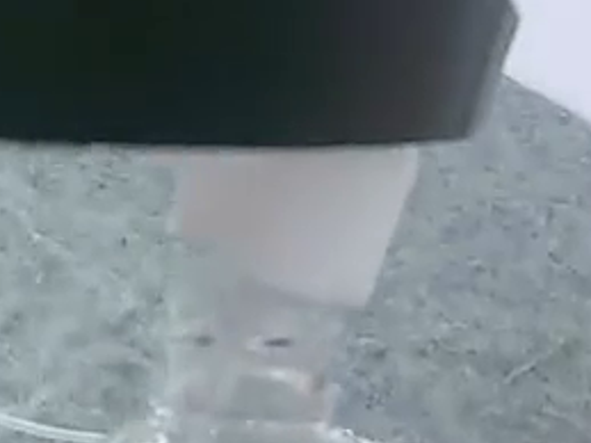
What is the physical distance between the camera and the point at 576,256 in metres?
0.384

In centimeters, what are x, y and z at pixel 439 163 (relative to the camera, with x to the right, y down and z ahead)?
(5.8, -2.3, 41.7)

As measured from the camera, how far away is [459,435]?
0.987 ft

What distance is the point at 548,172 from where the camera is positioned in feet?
1.398

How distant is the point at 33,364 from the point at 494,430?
13.7cm

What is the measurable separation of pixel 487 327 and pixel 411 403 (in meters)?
0.049

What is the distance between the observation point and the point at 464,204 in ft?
1.305

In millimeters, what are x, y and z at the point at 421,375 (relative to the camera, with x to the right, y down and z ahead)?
(39, 48, 318)

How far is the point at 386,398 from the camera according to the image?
12.06 inches

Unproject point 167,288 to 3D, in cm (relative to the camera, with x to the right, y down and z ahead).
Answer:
(-4.1, 2.1, 32.7)

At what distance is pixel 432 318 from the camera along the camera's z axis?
0.340 meters

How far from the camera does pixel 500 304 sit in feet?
1.158

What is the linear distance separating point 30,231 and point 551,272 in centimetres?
18.3

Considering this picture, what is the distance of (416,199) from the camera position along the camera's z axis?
393 millimetres

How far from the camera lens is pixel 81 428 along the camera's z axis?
0.275m

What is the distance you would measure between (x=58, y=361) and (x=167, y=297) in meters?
0.045
